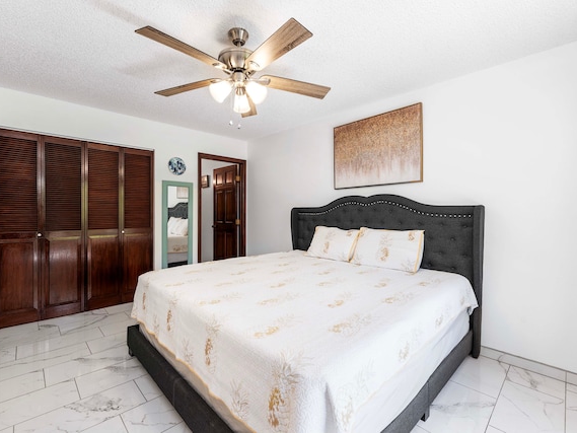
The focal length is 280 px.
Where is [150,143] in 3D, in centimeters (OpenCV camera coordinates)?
(-194, -102, 382)

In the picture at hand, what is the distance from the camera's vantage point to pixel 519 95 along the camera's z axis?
2.34 metres

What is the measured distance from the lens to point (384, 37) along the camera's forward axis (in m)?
2.01

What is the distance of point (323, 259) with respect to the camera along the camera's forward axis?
10.1 ft

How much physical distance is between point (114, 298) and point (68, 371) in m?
1.56

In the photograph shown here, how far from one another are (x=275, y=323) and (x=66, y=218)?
320cm

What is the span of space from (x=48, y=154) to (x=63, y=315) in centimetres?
188

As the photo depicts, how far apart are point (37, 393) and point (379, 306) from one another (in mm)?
2357

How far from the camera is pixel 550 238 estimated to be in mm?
2209

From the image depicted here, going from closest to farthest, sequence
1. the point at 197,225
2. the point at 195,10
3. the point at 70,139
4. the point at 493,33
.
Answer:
the point at 195,10 < the point at 493,33 < the point at 70,139 < the point at 197,225

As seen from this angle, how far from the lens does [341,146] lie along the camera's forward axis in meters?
3.52

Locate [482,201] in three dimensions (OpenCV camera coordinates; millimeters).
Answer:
(1702, -134, 2514)

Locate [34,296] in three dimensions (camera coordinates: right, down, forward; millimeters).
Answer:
(-2835, 894, 2994)

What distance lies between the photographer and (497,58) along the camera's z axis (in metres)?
2.32

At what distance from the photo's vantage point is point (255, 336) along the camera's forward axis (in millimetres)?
1219

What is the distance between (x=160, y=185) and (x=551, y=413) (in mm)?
4404

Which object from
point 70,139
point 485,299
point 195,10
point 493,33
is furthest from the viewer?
point 70,139

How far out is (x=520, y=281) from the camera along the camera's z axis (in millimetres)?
2333

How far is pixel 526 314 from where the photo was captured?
7.58ft

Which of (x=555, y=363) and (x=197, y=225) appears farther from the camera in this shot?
(x=197, y=225)

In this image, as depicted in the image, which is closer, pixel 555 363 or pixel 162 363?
pixel 162 363

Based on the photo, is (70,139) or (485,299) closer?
(485,299)

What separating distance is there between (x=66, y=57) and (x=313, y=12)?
202 cm
